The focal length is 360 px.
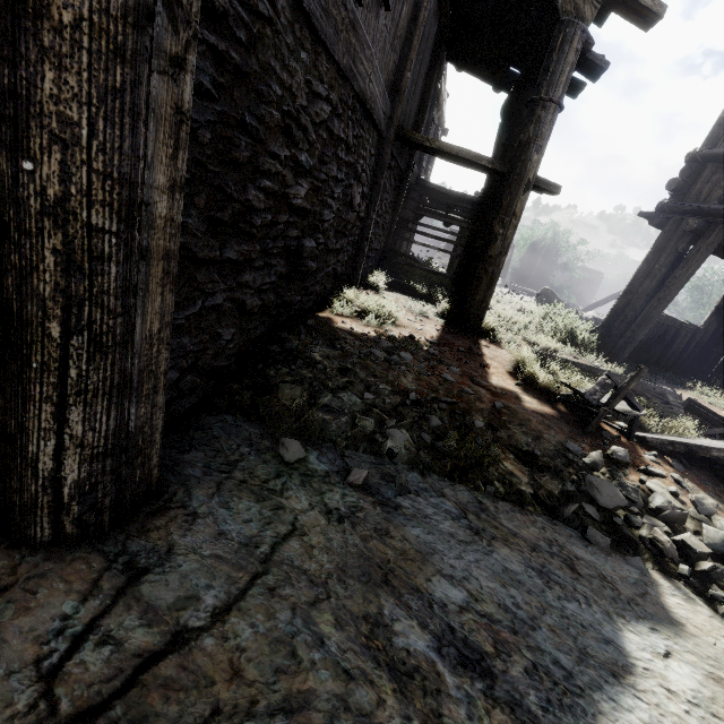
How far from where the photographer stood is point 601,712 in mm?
1337

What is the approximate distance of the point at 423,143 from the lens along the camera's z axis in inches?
217

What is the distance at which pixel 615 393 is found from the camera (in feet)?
10.9

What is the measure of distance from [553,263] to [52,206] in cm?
4323

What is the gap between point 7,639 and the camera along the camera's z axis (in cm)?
104

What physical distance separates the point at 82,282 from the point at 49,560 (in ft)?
3.25

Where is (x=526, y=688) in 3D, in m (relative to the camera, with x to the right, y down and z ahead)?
(0.60, 1.19, 1.32)

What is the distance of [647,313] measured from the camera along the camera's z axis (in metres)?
6.73

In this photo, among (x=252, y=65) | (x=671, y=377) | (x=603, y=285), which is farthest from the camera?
(x=603, y=285)

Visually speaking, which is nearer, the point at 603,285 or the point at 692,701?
the point at 692,701

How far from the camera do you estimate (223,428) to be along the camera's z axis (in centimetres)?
237

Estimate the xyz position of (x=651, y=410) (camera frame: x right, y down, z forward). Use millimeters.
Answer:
(3319, 552, 4156)

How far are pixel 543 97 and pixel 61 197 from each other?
5958mm

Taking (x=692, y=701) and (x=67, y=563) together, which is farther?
(x=692, y=701)

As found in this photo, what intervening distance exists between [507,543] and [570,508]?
0.73m

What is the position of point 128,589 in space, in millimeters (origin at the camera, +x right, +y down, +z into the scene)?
(-800, 780, 1239)

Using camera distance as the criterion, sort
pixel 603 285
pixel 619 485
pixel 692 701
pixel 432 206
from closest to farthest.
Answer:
pixel 692 701, pixel 619 485, pixel 432 206, pixel 603 285

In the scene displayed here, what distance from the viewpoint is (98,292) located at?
1.10 m

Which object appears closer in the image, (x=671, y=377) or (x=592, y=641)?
(x=592, y=641)

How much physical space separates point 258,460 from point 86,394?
1.14 metres

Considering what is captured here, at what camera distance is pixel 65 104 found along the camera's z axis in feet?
3.00

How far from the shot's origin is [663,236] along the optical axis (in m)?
6.74

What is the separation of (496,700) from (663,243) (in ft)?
27.1
